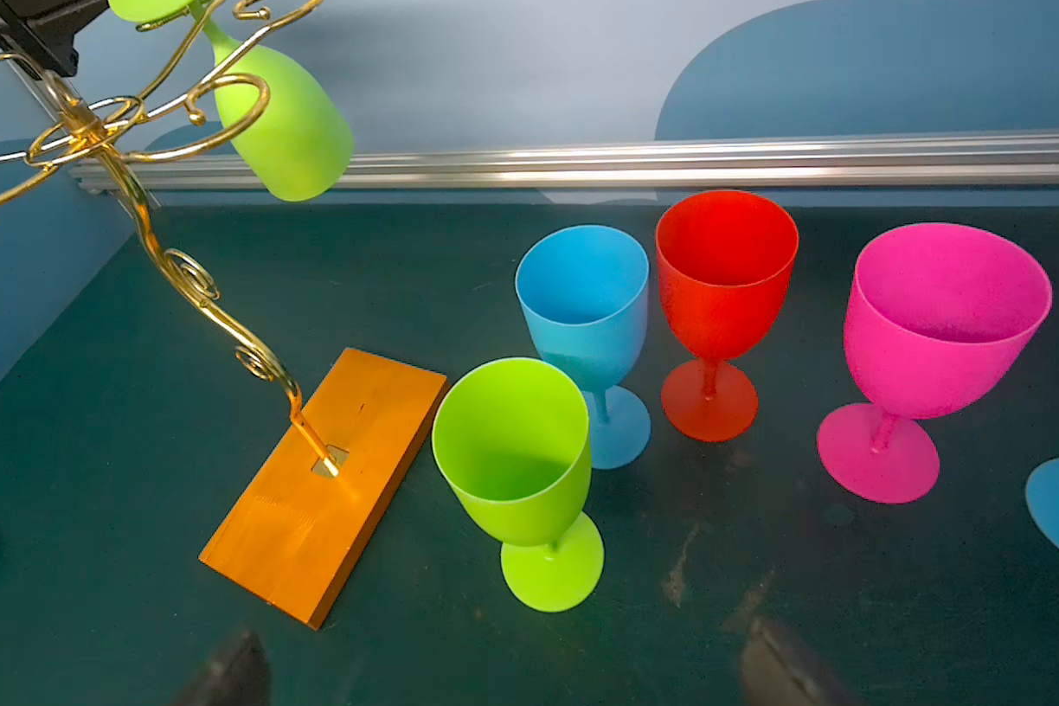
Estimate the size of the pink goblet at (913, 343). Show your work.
Real span: about 17.9 cm
Endpoints: (829, 471), (988, 231)
Apparent span = sqrt((988 - 829)^2 + (471 - 231)^2) = 288 px
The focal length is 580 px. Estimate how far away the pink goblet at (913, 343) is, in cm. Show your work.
Distance from the camera = focal length * real span / apparent span = 580 * 17.9 / 288 = 36.0 cm
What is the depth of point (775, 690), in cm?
8.4
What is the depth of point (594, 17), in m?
0.54
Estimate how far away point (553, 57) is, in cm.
57.2
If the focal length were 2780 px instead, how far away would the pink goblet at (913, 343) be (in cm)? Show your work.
Distance from the camera = focal length * real span / apparent span = 2780 * 17.9 / 288 = 172.8 cm
